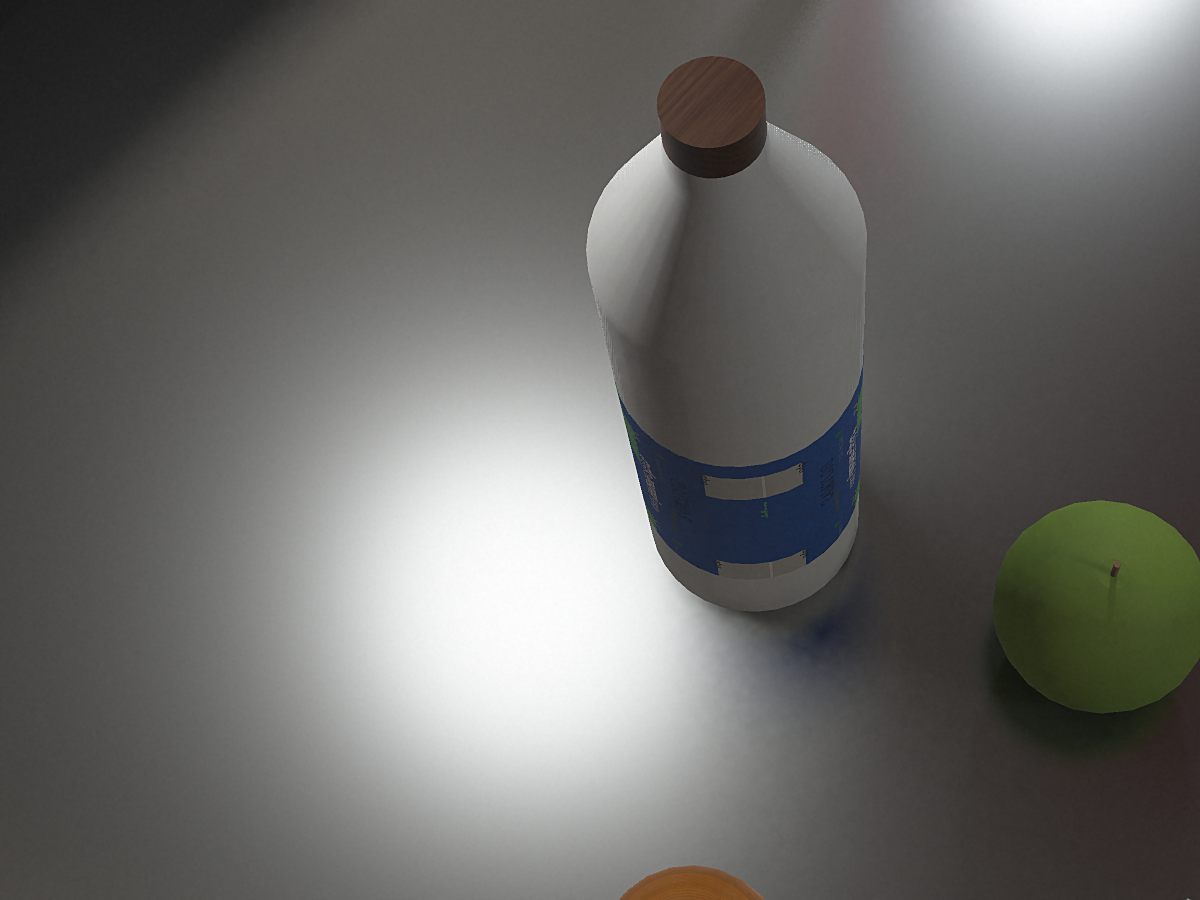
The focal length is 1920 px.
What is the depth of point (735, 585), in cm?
76.9
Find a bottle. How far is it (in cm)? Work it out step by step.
Location: (736, 340)
Edges: (603, 330), (863, 337)
Apparent size = sqrt((863 - 603)**2 + (337 - 330)**2) = 260 px
Actual size ~ 8.5 cm
Depth = focal length * actual size / apparent size = 1920 * 8.5 / 260 = 62.8 cm
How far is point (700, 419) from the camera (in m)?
0.62
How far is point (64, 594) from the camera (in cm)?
83.6
